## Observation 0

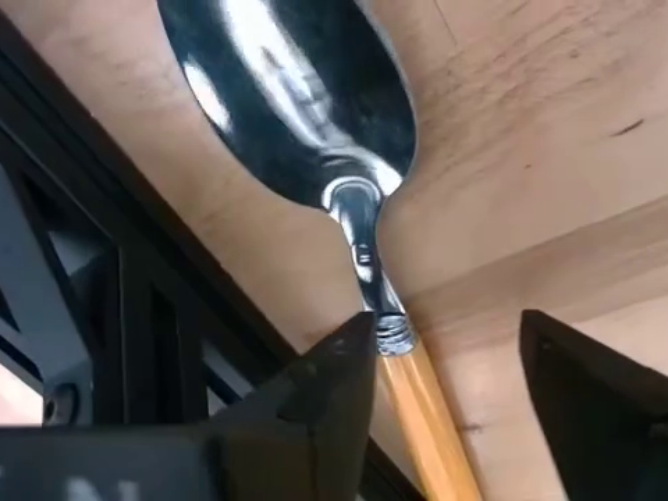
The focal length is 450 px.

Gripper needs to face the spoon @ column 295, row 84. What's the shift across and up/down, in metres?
0.031 metres to the left, then 0.057 metres up
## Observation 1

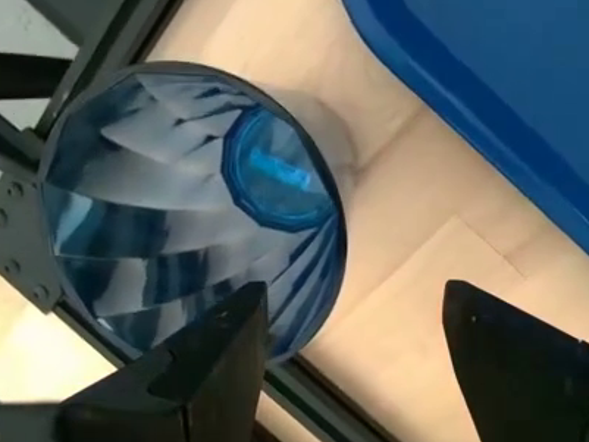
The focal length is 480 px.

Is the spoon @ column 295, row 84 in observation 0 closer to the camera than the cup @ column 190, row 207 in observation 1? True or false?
true
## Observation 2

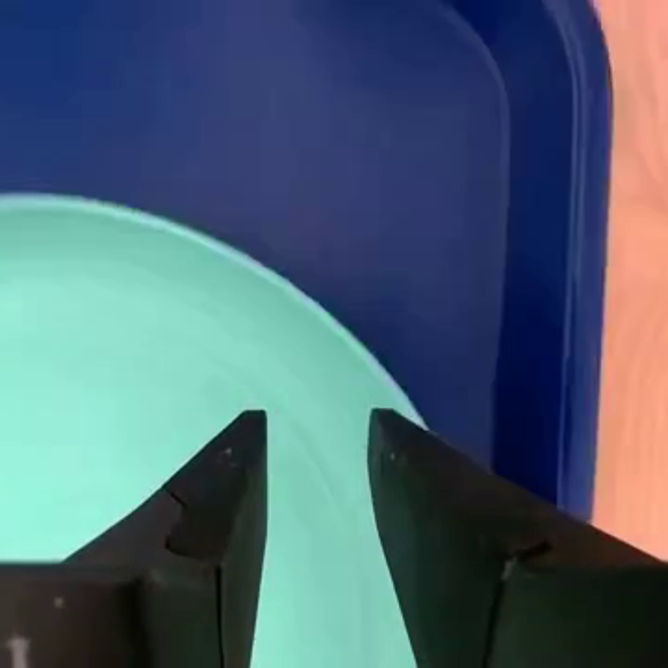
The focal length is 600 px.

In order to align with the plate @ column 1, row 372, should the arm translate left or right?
left
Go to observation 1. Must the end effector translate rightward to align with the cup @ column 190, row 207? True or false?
false
